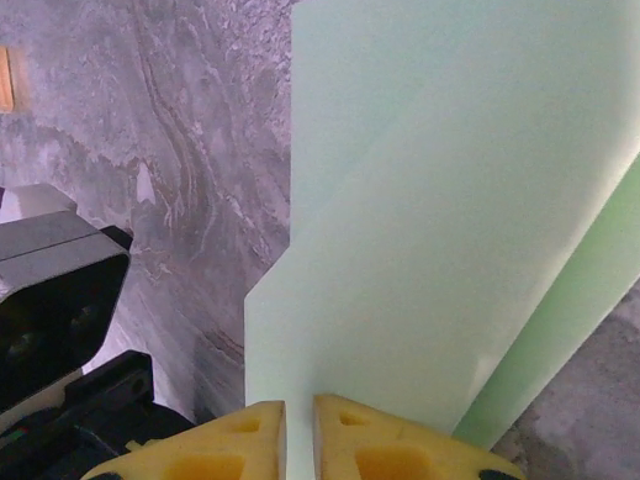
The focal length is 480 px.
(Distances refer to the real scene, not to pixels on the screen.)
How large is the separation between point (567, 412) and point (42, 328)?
112mm

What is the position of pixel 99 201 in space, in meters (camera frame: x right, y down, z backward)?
(-0.122, -0.021, -0.258)

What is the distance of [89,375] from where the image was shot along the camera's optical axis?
168 millimetres

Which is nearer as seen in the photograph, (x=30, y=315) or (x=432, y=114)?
(x=432, y=114)

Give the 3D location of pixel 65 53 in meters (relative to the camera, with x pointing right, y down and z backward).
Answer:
(-0.154, -0.113, -0.281)

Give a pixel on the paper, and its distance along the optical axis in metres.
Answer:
(466, 226), 0.083 metres

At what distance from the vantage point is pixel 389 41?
0.092 meters

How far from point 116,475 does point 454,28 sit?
0.086 meters

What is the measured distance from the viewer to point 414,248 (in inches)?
3.59

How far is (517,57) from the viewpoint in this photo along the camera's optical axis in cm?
7.4

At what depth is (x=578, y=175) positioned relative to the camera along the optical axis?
2.73 inches

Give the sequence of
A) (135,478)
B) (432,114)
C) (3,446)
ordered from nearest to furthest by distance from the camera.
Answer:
(135,478)
(432,114)
(3,446)

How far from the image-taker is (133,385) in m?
0.180

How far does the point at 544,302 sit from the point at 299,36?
0.078m

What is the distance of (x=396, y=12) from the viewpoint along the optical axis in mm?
89

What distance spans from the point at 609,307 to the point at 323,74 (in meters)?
0.071

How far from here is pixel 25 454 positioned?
0.126 m

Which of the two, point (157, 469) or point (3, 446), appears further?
point (3, 446)
